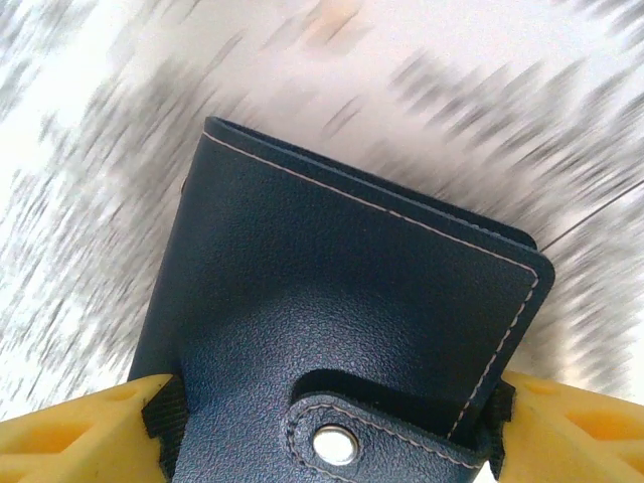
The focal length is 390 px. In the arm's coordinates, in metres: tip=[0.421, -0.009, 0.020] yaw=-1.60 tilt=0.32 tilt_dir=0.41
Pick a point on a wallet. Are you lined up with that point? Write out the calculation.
Wallet: at (327, 296)
Going straight down, the gripper lands at: (329, 390)
Gap right in the image: about 0.002 m
Gap up in the image: about 0.027 m
Image right, in the arm's axes = (cos(yaw), sin(yaw)) = (cos(-1.60), sin(-1.60)) = (-0.029, -1.000)
Image up, in the arm's axes = (-sin(yaw), cos(yaw)) = (1.000, -0.029)
Move = gap right * image right + gap up * image up = 0.002 * (-0.029, -1.000) + 0.027 * (1.000, -0.029) = (0.027, -0.003) m
Goal = tip + move = (0.421, -0.009) + (0.027, -0.003) = (0.448, -0.012) m
Length of the move = sqrt(0.027^2 + (-0.003)^2) = 0.027 m
Lined up (within 0.02 m)? 0.027 >= 0.02, so no
